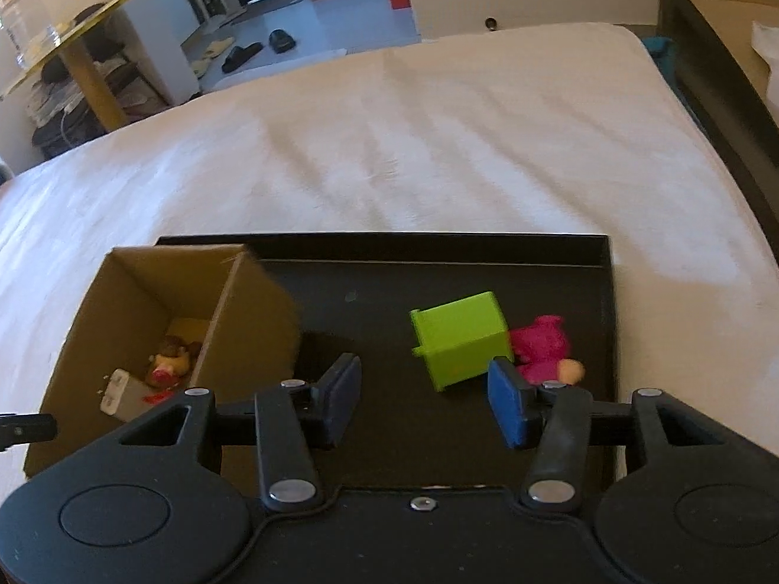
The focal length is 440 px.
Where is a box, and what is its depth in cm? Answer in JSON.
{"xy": [252, 318], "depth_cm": 24.9}
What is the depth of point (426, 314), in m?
0.26
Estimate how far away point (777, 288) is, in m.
0.25
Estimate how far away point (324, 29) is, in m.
2.01
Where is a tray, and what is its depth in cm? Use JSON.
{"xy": [364, 282], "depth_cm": 34.1}
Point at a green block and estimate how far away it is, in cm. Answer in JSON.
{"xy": [461, 341], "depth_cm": 24.5}
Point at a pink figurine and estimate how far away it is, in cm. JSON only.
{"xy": [541, 347], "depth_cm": 25.1}
